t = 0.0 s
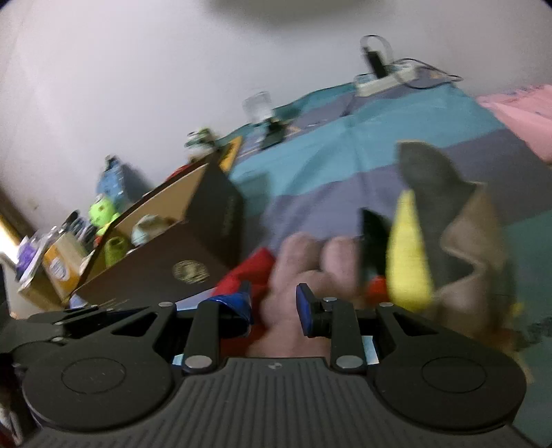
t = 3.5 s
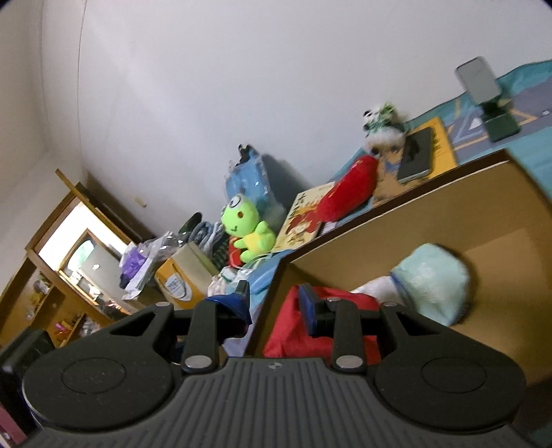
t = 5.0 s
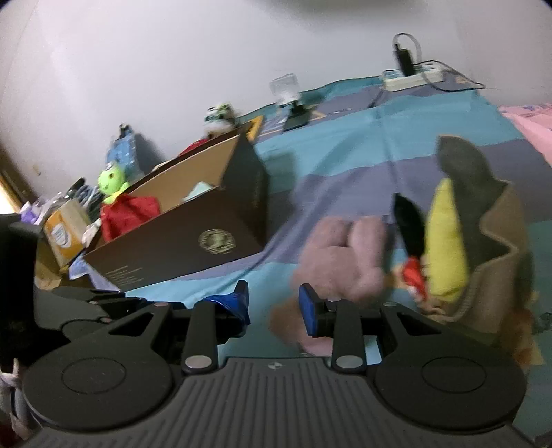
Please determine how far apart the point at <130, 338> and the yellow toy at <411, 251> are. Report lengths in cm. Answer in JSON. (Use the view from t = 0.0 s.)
{"result_cm": 16.8}

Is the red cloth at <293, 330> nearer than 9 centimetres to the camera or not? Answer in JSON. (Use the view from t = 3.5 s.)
{"result": false}

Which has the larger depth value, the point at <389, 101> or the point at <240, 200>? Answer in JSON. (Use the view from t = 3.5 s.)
{"result": "point at <240, 200>"}

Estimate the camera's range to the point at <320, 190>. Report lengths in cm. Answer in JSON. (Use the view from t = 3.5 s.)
{"result_cm": 64.9}

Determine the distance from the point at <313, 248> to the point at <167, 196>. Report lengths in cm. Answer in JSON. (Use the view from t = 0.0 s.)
{"result_cm": 34.4}

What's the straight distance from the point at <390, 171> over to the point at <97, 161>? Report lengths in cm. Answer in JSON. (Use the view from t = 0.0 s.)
{"result_cm": 108.6}

